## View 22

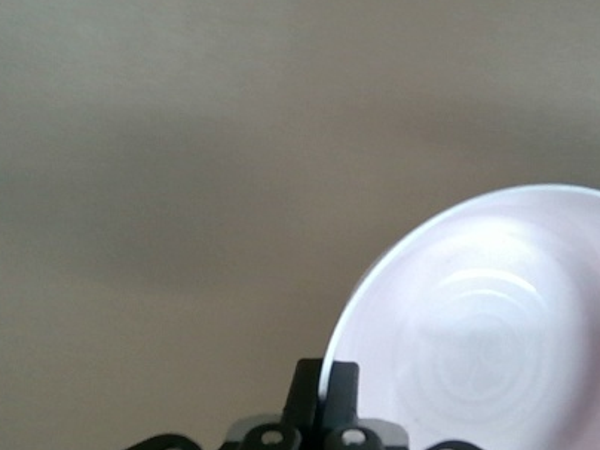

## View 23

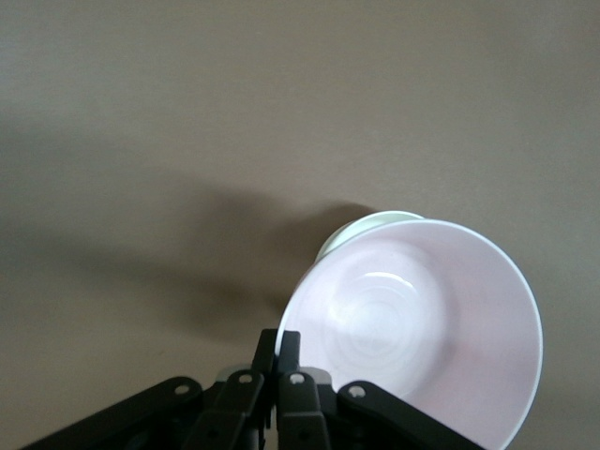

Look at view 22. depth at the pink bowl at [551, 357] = 18.6 centimeters
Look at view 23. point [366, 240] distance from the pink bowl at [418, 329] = 5.9 centimeters
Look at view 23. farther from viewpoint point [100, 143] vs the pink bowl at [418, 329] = point [100, 143]
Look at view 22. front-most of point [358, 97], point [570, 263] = point [570, 263]
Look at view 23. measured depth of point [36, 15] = 23.5 centimeters
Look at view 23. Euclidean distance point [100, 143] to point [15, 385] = 18.9 centimeters
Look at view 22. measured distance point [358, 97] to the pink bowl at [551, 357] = 25.6 centimeters
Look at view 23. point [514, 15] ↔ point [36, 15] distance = 36.2 centimeters
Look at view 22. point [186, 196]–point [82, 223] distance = 7.7 centimeters
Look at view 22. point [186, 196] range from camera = 42.3 centimeters
